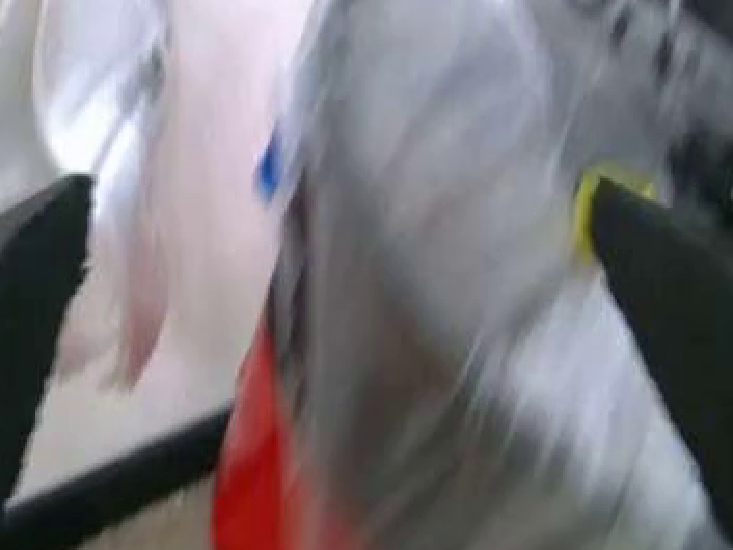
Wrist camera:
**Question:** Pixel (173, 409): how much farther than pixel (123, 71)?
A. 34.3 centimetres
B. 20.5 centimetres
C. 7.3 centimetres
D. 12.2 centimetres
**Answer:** B. 20.5 centimetres

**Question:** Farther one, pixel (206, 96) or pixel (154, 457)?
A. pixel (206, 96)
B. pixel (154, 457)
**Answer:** B. pixel (154, 457)

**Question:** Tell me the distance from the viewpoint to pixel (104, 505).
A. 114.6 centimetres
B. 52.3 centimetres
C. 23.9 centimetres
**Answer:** B. 52.3 centimetres

